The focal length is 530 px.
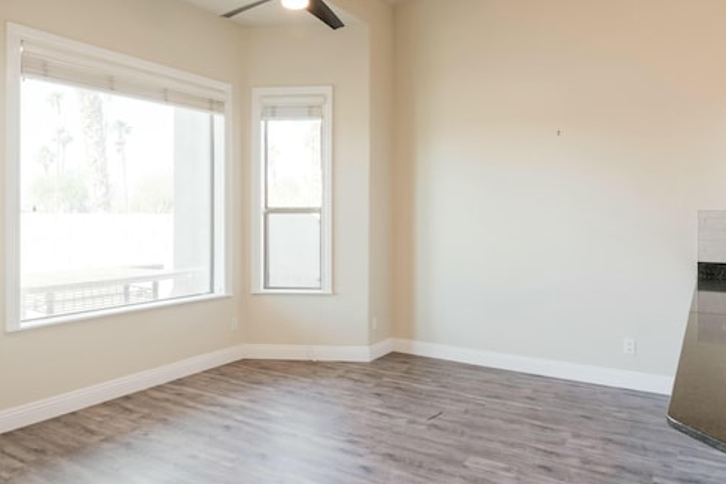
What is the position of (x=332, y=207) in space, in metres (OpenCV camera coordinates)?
(-0.30, -0.33, 5.09)

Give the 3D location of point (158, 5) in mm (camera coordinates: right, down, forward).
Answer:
(-1661, -1922, 4096)

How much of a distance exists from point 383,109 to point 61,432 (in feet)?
12.6

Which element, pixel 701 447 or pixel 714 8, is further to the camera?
pixel 714 8

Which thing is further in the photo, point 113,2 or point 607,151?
point 607,151

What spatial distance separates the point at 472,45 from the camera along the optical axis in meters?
5.00

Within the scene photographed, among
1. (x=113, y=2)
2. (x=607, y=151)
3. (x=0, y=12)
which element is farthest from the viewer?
(x=607, y=151)

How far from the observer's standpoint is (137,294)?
14.0 ft

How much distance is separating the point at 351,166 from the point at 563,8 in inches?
88.9

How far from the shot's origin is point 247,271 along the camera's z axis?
16.7 ft

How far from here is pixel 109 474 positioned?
274cm

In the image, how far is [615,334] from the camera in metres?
4.53

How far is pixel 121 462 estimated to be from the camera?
9.44 ft

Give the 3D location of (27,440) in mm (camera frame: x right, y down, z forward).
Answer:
(-2025, 1194, 3095)

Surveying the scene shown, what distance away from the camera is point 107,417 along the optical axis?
3505 millimetres

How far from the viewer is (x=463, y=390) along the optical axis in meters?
4.32

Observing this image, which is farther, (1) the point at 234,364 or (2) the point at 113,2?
(1) the point at 234,364

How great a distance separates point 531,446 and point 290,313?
8.26 feet

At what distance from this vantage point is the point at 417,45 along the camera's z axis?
529 centimetres

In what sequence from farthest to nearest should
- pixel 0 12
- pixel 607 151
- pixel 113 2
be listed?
1. pixel 607 151
2. pixel 113 2
3. pixel 0 12

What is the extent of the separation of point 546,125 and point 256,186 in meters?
2.69

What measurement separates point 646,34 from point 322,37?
107 inches

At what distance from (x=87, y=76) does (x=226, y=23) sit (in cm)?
158
